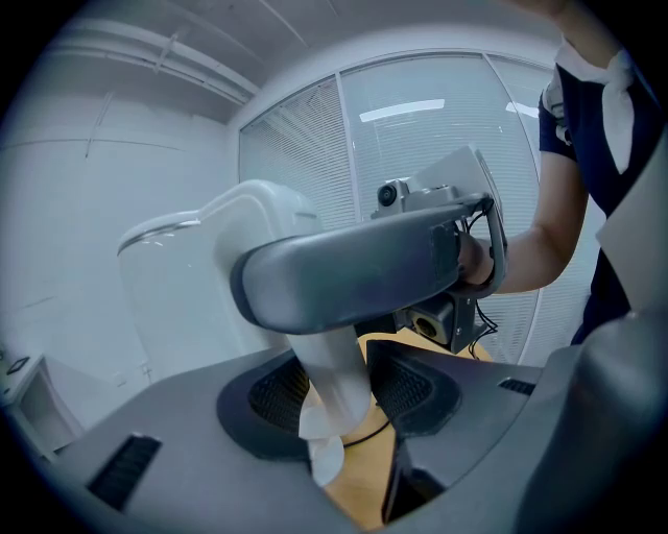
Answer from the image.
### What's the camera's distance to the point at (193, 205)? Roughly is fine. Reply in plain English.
It's roughly 1.03 m from the lens.

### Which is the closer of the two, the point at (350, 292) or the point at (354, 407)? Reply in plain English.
the point at (350, 292)

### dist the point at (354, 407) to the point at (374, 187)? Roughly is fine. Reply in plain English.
About 0.92 m.

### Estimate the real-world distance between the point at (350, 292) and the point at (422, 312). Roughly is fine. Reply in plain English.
I get 0.08 m.

